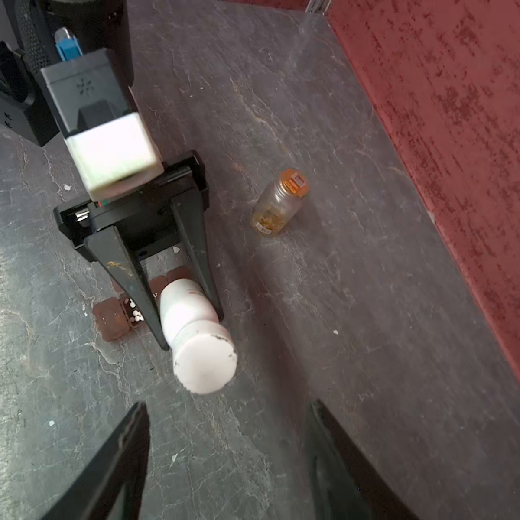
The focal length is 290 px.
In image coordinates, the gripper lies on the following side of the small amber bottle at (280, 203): left.
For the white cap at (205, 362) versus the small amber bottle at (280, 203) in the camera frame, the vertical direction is down.
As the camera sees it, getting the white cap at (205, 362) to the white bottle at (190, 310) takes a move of 1.0 centimeters left, 1.8 centimeters up and 2.7 centimeters forward.
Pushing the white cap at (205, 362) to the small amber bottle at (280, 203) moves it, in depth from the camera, farther
